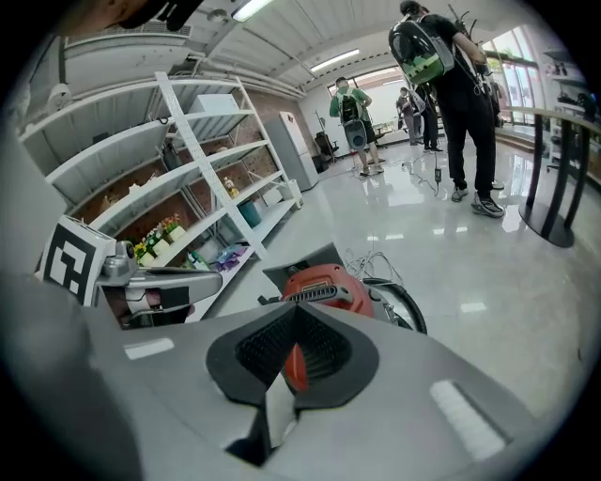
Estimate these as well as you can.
The surface at (309, 166) is it farther from camera than the surface at (215, 144)? Answer in JSON.

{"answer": true}

What's the range from the camera to the surface at (419, 164) in m? Answer in JSON.

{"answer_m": 1.65}

Is the surface at (245, 217) more distant from the camera than 2 meters? Answer in JSON.

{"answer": false}

Estimate the camera's range to the surface at (216, 310). Answer in m. Answer in JSON.

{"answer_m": 0.97}

